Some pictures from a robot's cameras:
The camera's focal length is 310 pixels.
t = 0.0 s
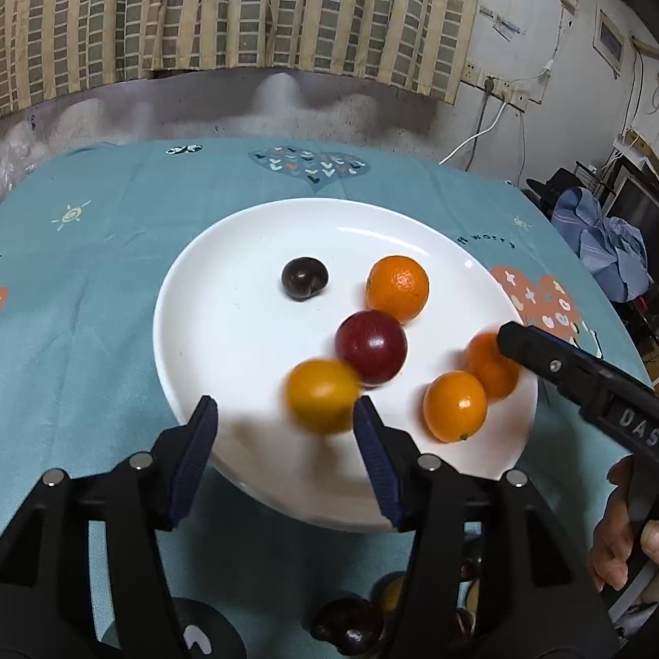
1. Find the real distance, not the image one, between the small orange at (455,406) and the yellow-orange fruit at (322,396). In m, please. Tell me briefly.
Roughly 0.071m in a straight line.
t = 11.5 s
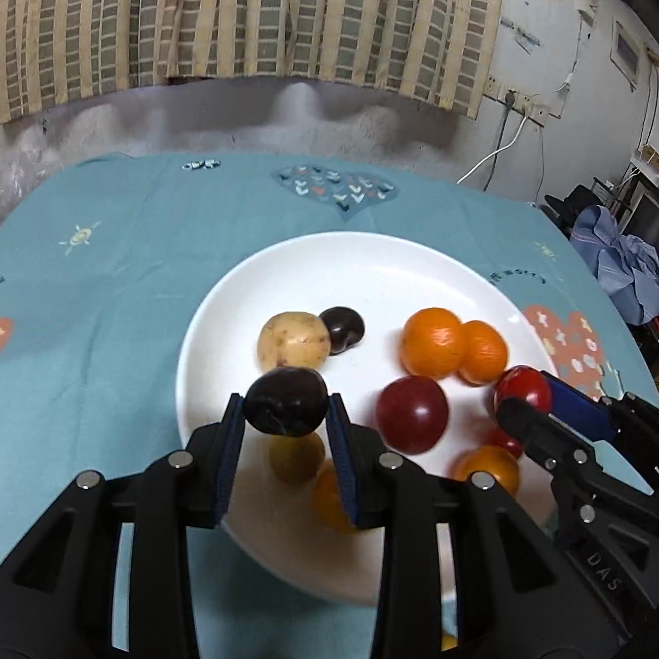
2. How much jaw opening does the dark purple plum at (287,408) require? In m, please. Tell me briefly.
0.031m
